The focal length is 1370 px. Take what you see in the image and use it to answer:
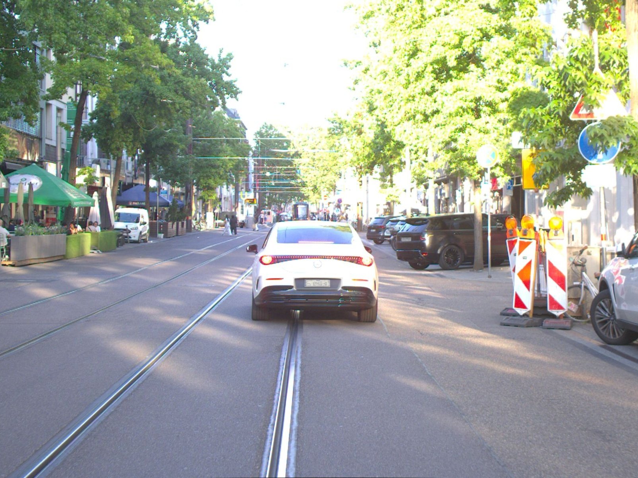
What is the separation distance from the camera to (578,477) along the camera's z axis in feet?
26.9

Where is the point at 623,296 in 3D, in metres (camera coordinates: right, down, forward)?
(3.78, 0.71, 16.96)

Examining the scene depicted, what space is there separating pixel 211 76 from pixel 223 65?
3694 millimetres

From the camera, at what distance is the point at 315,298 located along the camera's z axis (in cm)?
1854

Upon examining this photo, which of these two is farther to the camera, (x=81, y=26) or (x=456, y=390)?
(x=81, y=26)

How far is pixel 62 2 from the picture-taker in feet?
118

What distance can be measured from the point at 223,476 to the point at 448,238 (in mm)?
33936

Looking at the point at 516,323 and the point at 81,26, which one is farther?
the point at 81,26

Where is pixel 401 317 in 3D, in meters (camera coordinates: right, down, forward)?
(1.27, 1.21, 21.12)

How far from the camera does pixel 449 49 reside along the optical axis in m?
39.5

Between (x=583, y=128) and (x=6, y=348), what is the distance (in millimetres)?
9489

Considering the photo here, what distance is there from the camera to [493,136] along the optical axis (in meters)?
40.4

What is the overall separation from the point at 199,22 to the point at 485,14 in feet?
108

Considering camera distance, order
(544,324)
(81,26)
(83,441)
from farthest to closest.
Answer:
(81,26) > (544,324) > (83,441)

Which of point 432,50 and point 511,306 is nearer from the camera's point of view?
point 511,306

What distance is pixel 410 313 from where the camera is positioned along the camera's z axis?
2200 centimetres

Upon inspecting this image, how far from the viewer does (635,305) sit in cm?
1640

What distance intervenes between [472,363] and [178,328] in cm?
520

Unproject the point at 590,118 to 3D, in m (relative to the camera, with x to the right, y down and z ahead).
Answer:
(3.89, -1.71, 19.59)

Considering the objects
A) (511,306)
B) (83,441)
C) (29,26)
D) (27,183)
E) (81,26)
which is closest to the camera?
(83,441)

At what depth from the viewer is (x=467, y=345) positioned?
658 inches

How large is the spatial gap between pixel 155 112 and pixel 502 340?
52411mm

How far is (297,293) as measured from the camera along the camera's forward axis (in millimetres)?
18614
